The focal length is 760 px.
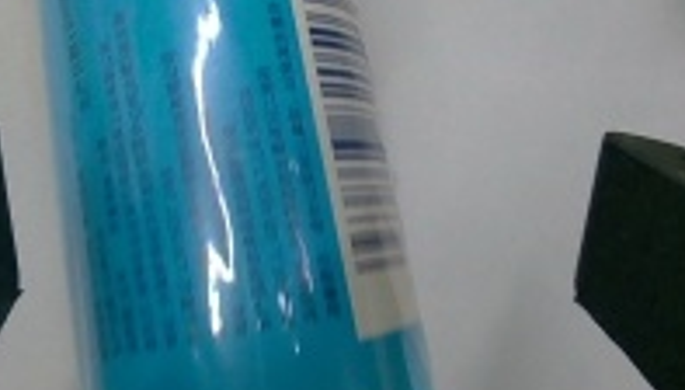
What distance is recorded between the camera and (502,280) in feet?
0.566

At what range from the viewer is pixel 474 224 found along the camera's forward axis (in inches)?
6.81

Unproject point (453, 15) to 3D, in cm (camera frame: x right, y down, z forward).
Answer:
(2.5, -4.2, 18.1)

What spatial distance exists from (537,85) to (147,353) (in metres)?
0.115

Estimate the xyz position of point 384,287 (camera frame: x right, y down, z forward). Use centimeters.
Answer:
(0.6, 1.4, 11.6)

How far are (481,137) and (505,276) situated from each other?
3.2cm

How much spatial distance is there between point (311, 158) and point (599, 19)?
10.5 cm

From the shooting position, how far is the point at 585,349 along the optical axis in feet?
0.571

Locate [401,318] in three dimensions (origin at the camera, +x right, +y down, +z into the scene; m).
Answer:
(0.009, 0.019, 0.118)

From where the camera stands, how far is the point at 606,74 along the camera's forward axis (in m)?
0.185

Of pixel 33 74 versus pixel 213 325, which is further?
pixel 33 74

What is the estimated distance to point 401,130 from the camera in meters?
0.173

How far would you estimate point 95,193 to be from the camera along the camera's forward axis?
0.370 feet

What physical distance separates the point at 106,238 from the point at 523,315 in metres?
0.099

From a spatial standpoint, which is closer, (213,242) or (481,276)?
(213,242)

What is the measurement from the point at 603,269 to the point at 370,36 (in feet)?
0.292

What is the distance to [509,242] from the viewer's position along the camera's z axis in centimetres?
17.4

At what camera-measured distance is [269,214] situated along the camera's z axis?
0.109 metres

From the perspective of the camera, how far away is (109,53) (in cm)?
11.2

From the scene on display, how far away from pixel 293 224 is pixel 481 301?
0.074 metres
